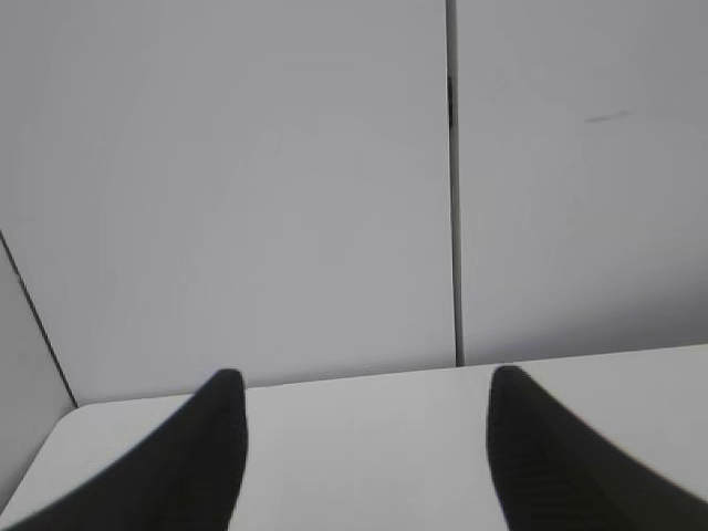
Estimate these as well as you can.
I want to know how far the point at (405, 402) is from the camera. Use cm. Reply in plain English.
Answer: From the lens, the point at (405, 402) is about 49.1 cm away.
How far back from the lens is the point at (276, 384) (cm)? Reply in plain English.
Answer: The point at (276, 384) is at a depth of 54.7 cm.
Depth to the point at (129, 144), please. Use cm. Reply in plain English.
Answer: From the lens, the point at (129, 144) is about 44.5 cm away.
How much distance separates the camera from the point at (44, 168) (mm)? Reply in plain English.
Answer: From where the picture was taken, the point at (44, 168) is about 452 mm away.
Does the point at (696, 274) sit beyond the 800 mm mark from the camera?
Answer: no
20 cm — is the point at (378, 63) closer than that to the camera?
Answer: no
